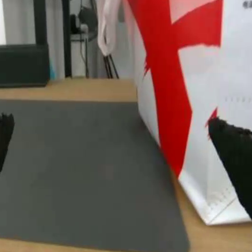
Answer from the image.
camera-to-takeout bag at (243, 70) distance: 21.9 cm
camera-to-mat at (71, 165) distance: 32.9 cm
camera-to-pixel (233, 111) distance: 22.6 cm
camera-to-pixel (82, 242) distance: 21.8 cm
